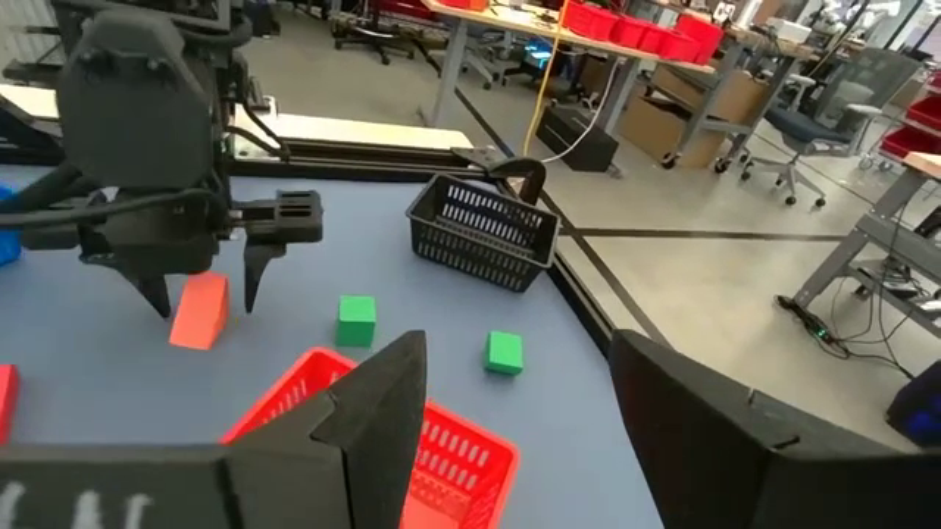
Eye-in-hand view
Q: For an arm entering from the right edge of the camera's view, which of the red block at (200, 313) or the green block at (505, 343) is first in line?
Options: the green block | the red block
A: the green block
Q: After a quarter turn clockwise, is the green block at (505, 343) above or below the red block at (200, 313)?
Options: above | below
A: below
